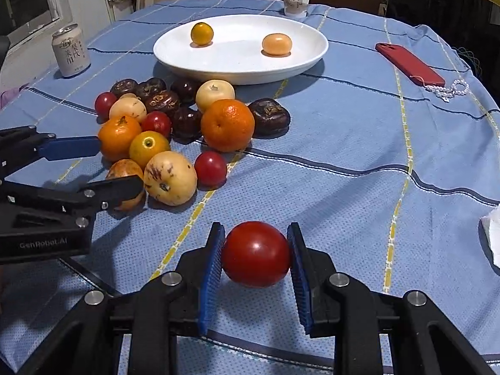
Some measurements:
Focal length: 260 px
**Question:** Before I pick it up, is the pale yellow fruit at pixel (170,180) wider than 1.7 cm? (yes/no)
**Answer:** yes

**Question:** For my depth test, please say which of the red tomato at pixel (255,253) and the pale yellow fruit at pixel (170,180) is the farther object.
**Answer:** the pale yellow fruit

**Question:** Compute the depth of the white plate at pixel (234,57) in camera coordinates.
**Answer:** 36.0 cm

